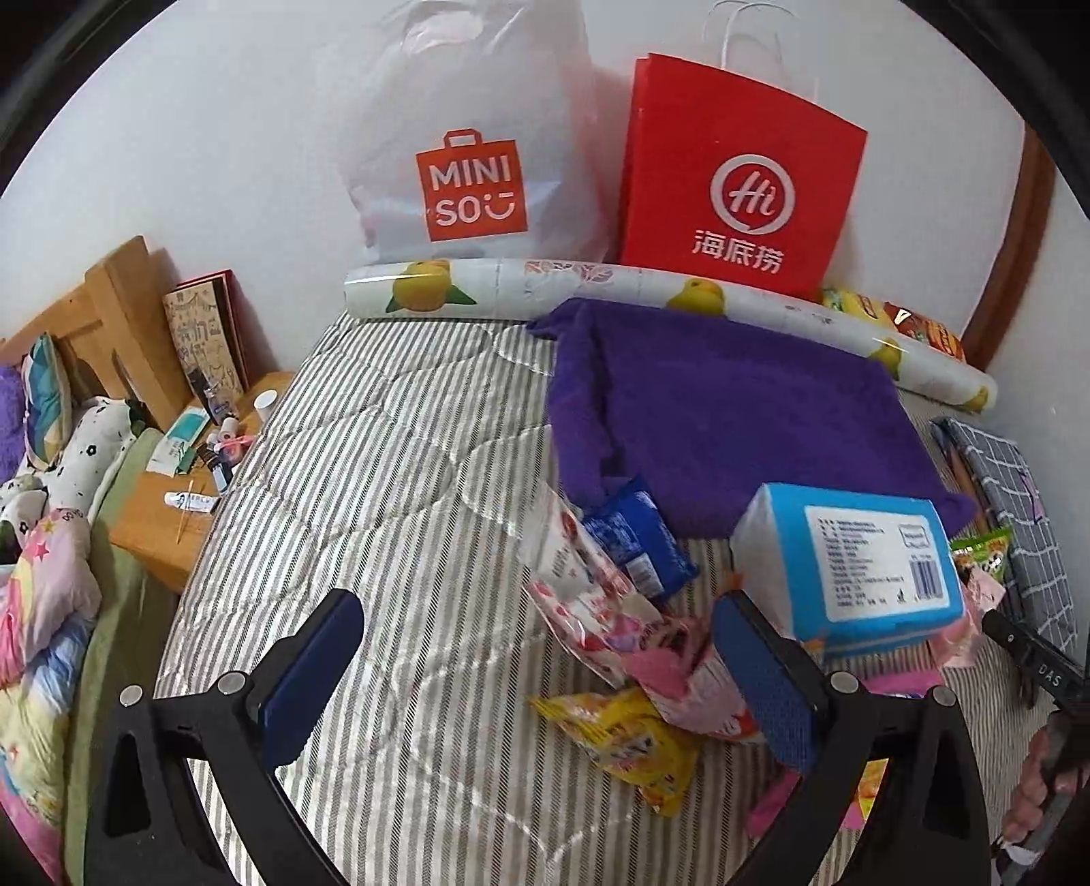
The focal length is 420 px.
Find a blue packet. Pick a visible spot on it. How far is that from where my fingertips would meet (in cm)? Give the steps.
Where the fingertips would meet: at (537, 583), depth ~ 13.1 cm
Blue packet: at (638, 538), depth ~ 19.4 cm
Ahead = object depth - fingertip depth = 19.4 - 13.1 = 6.3 cm
Right of the fingertips ~ 4.8 cm
Down from the fingertips ~ -0.4 cm
Distance = sqrt(ahead**2 + right**2 + down**2) = sqrt(6.3**2 + 4.8**2 + (-0.4)**2) = 7.9 cm
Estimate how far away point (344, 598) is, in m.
0.096
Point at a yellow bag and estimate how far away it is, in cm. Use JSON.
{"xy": [618, 737], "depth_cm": 12.2}
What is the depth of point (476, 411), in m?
0.304
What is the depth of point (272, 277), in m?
0.484
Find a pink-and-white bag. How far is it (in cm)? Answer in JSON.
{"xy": [598, 613], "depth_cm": 14.5}
